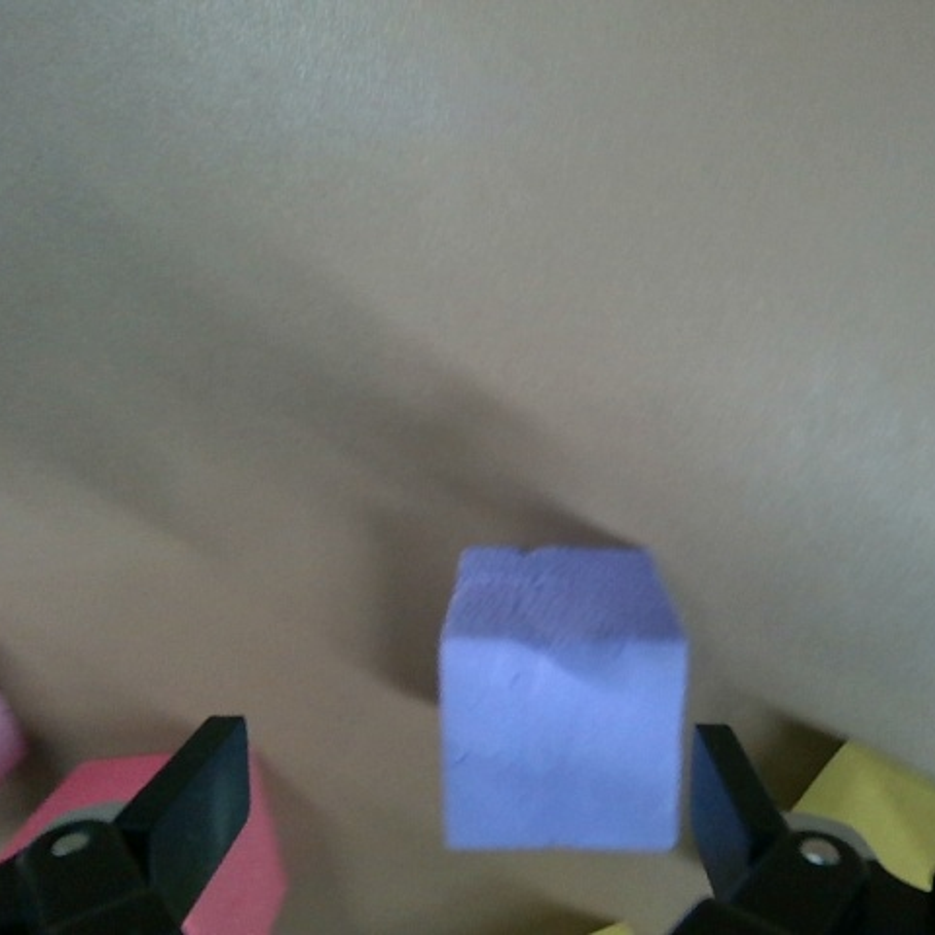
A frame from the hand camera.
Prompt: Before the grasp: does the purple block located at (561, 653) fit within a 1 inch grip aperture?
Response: Nope.

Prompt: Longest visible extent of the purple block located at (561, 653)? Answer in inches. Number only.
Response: 3.2

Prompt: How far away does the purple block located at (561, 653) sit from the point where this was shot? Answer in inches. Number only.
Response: 6.7

